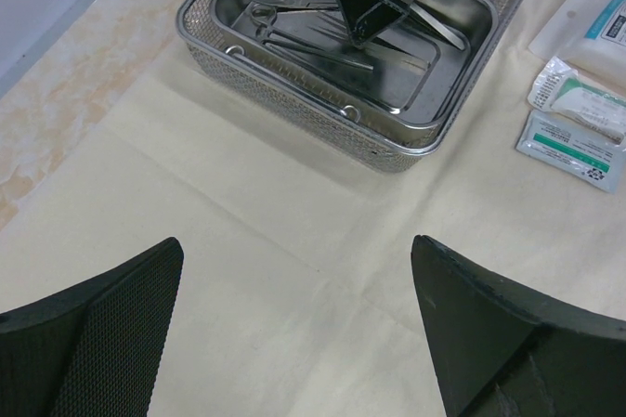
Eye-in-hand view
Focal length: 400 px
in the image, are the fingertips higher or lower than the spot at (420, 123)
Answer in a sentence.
In the image, the fingertips appear lower than the spot at (420, 123).
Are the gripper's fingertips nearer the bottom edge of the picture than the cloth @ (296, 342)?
No.
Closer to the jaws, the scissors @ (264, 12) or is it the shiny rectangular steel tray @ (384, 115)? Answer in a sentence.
The answer is the shiny rectangular steel tray.
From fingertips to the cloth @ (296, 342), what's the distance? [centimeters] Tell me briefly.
approx 20.7 centimeters
